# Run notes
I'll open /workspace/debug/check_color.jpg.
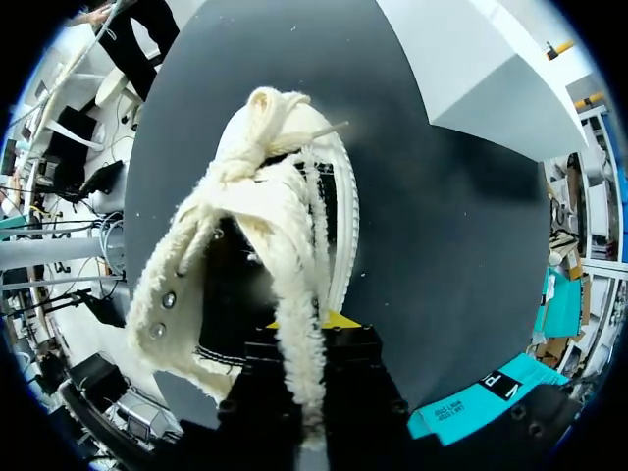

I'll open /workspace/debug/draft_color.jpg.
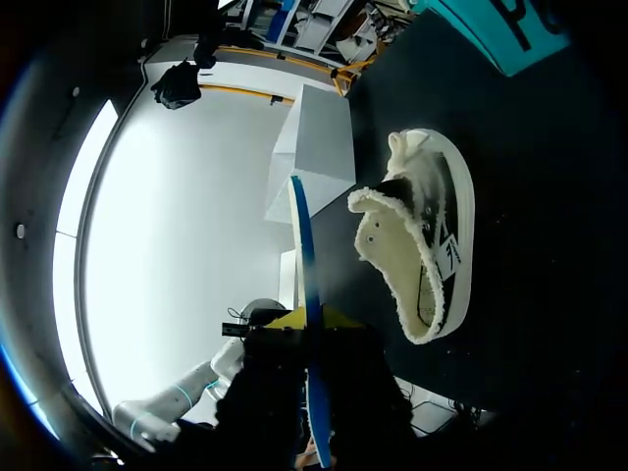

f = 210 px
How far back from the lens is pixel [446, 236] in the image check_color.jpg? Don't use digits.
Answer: eighteen centimetres
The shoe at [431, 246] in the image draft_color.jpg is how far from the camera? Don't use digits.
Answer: fifteen centimetres
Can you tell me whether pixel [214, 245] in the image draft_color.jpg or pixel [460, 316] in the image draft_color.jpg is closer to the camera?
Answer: pixel [460, 316] in the image draft_color.jpg
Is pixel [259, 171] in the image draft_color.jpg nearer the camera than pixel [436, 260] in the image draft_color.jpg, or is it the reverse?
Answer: pixel [436, 260] in the image draft_color.jpg
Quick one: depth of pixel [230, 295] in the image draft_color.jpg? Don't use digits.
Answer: one hundred forty centimetres
